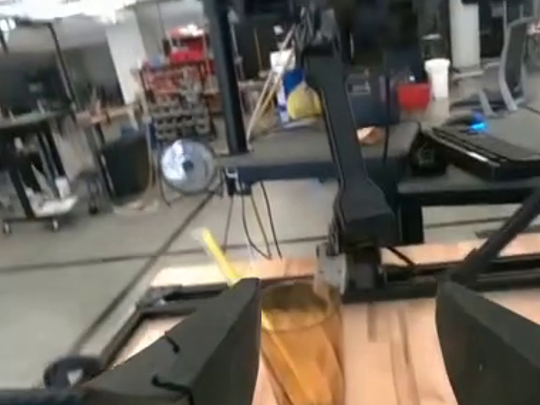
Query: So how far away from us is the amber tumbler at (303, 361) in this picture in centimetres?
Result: 42 centimetres
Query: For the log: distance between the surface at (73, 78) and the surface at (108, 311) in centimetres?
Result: 276 centimetres
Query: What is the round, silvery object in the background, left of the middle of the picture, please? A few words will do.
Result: A round fan
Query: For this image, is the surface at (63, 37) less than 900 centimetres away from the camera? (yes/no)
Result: Yes
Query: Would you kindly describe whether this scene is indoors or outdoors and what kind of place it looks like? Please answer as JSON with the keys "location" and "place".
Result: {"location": "indoors", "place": "workshop or lab"}
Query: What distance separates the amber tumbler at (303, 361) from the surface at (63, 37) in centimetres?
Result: 483 centimetres
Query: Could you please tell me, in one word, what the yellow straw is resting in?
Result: Tumbler
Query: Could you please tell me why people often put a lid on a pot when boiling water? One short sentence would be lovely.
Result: A lid traps heat, so the water boils sooner.
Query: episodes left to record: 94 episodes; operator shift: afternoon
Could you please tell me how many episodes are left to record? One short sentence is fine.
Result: There are 94 episodes left to record.
